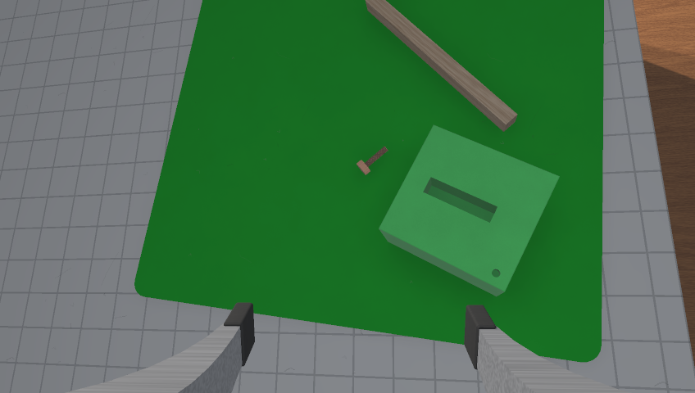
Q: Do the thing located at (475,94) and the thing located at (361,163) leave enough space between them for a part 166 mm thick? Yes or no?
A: No.
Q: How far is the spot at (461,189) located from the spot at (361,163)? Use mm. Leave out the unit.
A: 112
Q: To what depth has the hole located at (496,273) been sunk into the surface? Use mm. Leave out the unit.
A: 7
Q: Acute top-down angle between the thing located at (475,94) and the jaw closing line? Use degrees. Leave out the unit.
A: 49
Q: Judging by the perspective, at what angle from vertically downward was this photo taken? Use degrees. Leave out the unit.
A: 19
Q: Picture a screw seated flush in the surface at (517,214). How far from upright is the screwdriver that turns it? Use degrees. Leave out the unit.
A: 0
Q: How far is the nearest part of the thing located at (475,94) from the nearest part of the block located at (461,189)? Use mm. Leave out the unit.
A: 43
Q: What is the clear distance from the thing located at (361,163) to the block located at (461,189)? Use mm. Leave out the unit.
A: 40
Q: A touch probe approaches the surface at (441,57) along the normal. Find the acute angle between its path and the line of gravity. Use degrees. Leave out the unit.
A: 0
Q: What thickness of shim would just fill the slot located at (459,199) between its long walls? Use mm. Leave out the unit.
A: 14
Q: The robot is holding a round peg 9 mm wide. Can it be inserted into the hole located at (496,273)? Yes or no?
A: No.
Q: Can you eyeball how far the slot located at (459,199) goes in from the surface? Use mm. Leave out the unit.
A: 25
